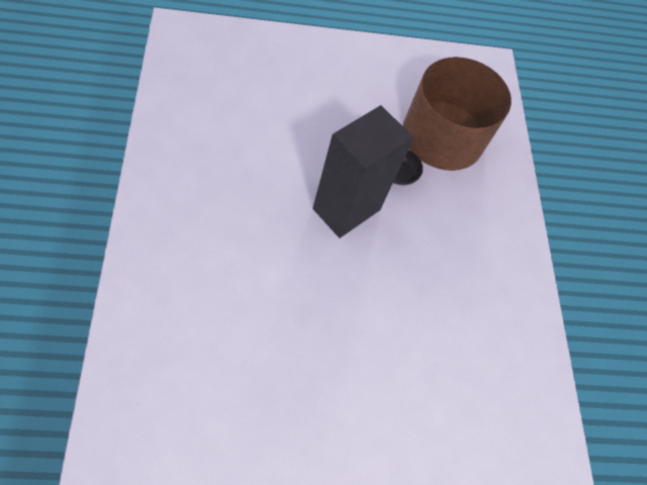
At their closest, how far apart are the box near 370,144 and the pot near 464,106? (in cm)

15.6

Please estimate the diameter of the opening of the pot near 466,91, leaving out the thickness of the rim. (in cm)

18.4

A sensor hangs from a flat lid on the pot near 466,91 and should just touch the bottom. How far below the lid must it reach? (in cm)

13.9

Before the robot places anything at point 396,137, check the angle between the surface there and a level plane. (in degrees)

0

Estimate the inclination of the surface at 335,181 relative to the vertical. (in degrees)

0

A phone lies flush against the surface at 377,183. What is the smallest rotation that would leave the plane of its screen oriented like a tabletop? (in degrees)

90

